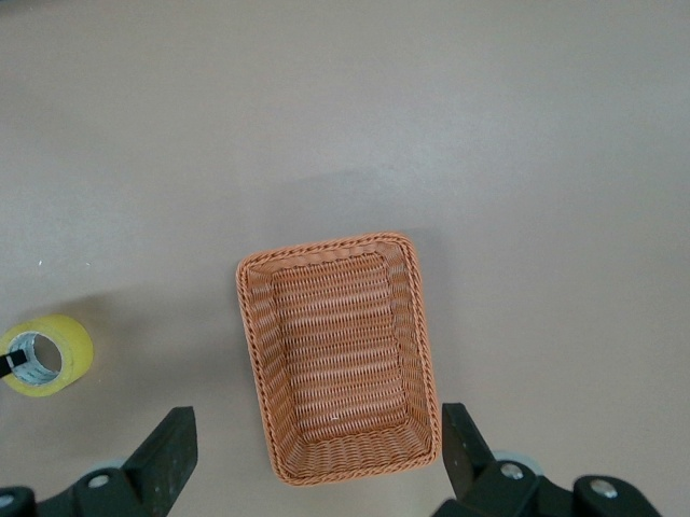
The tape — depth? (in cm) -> 61
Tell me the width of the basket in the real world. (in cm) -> 24
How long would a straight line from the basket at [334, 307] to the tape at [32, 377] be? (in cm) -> 45
